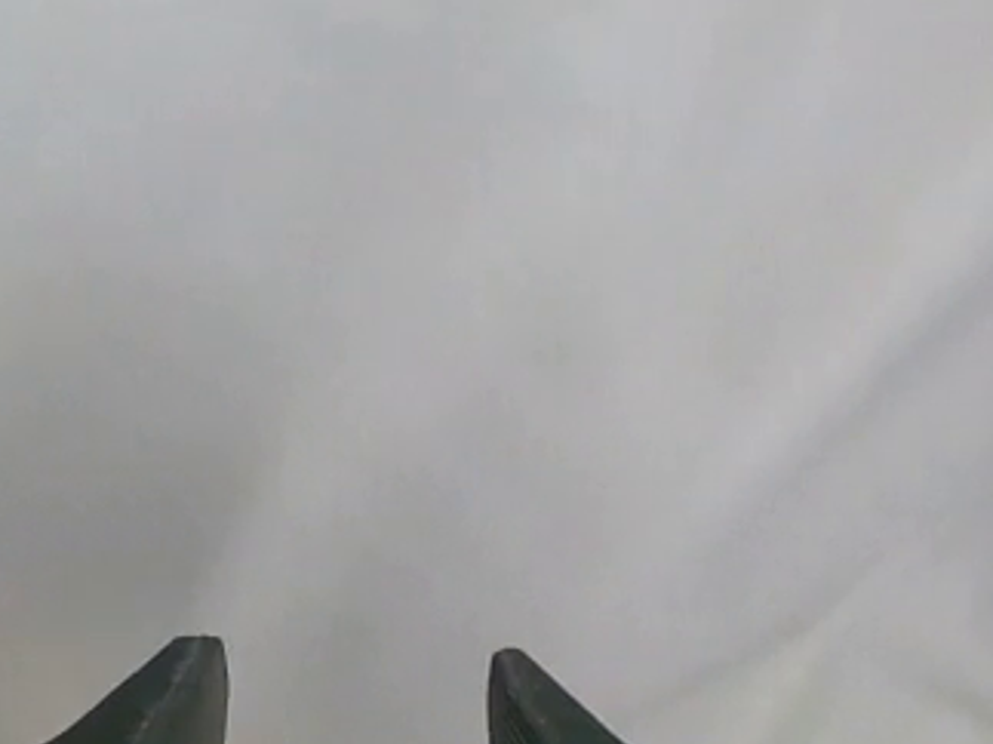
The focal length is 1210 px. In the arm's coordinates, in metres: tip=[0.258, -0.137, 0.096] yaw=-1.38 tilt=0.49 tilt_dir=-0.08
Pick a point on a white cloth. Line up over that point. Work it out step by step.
White cloth: at (7, 229)
Going straight down, the gripper lands at: (292, 462)
Error right in the picture ≈ -0.046 m
Error up in the picture ≈ 0.042 m
Picture right, in the arm's axes = (cos(yaw), sin(yaw)) = (cos(-1.38), sin(-1.38)) = (0.190, -0.982)
Picture up, in the arm's axes = (-sin(yaw), cos(yaw)) = (0.982, 0.190)
Move = error right * picture right + error up * picture up = -0.046 * (0.190, -0.982) + 0.042 * (0.982, 0.190) = (0.033, 0.053) m
Goal = tip + move = (0.258, -0.137) + (0.033, 0.053) = (0.291, -0.084) m
Length of the move = sqrt(0.033^2 + 0.053^2) = 0.062 m
Lined up before the move (within 0.02 m)? 0.062 >= 0.02, so no
